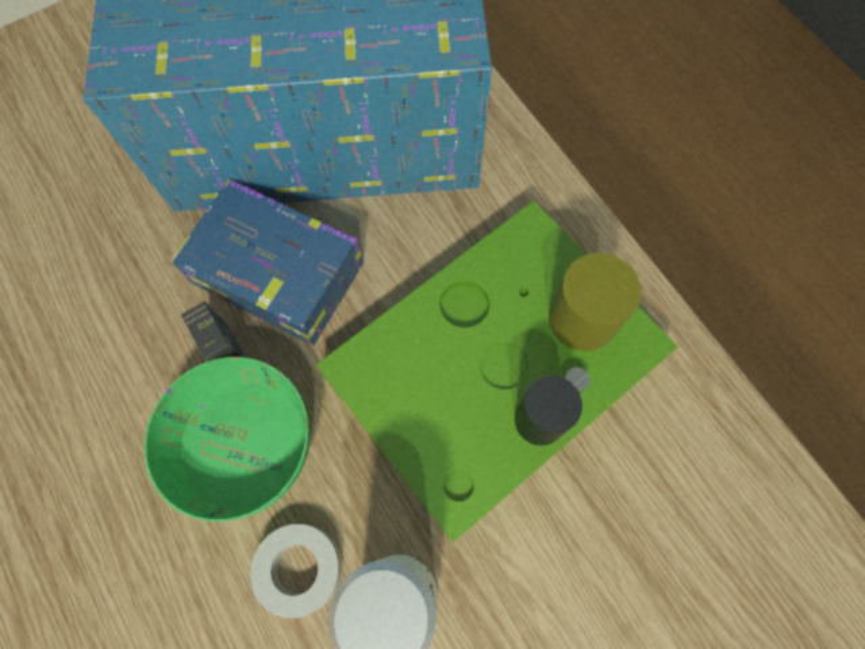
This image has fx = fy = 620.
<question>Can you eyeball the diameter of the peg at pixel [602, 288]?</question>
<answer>50 mm</answer>
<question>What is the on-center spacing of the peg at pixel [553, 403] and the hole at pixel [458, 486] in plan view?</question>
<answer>72 mm</answer>
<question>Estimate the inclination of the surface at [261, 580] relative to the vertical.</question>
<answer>90°</answer>
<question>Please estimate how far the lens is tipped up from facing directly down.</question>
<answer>19°</answer>
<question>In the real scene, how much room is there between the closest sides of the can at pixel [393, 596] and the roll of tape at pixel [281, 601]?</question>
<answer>15 mm</answer>
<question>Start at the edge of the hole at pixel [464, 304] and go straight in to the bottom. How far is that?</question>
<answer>9 mm</answer>
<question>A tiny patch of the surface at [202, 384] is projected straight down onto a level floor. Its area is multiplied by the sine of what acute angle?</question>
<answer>14°</answer>
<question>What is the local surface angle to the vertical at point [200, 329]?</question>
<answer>90°</answer>
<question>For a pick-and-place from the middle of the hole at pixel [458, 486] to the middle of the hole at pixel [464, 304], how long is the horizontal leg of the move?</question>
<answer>131 mm</answer>
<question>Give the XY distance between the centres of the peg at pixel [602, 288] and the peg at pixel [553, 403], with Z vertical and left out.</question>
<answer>83 mm</answer>
